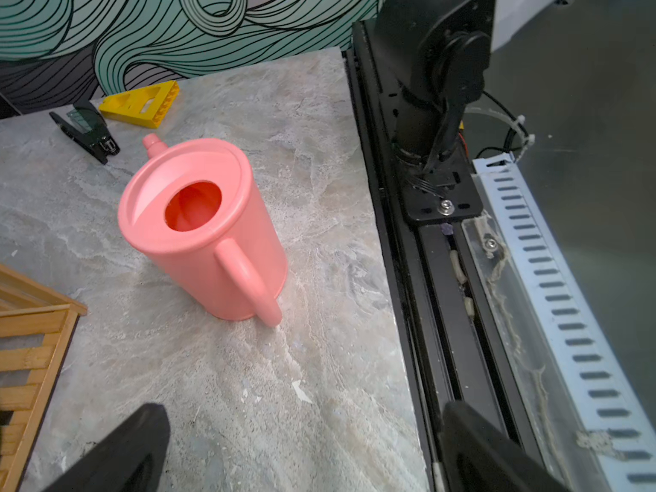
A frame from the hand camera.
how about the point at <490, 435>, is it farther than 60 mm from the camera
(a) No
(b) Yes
b
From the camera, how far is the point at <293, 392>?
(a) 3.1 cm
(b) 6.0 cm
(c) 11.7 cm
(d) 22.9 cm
d
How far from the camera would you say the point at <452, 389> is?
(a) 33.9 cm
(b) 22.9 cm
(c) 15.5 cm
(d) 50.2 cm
b
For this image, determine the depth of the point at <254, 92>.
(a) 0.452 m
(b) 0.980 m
a
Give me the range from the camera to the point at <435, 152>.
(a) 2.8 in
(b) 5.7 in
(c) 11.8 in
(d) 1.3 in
c
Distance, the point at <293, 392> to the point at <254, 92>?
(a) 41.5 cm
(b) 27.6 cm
a
